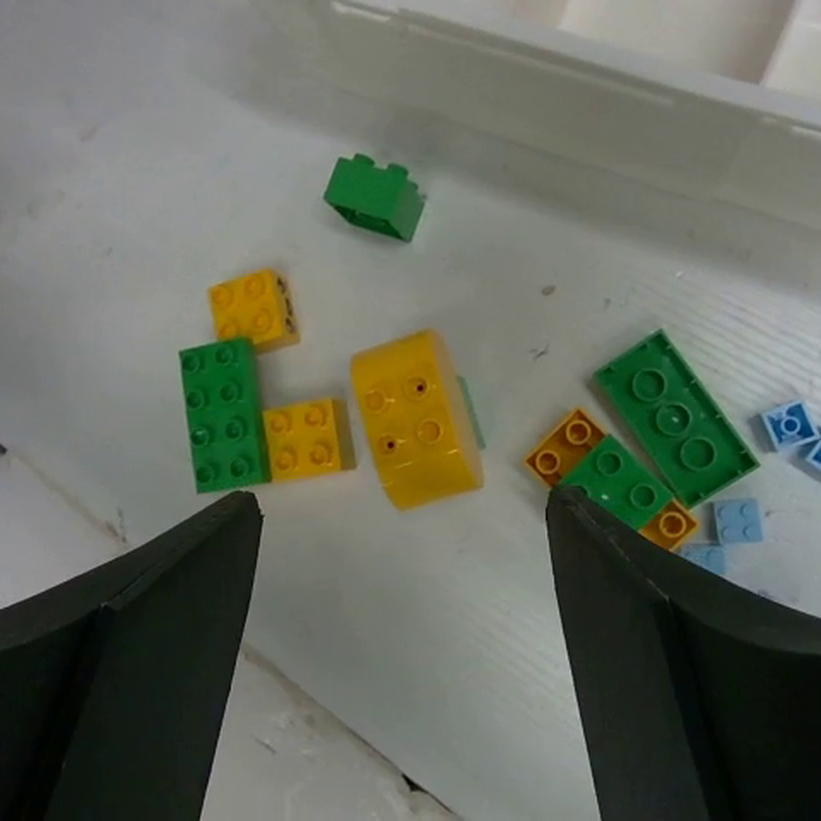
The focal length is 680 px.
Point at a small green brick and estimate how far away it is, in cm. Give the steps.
Position in the image: (618, 483)
Opposite edges: (584, 456), (650, 519)
Size in the image = sqrt((650 - 584)^2 + (519 - 456)^2) = 91 px
Physical size: about 3.1 cm
Distance = focal length * physical size / size in the image = 680 * 3.1 / 91 = 23.2 cm
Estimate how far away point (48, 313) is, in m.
0.34
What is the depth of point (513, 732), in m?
0.28
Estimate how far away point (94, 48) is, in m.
0.35
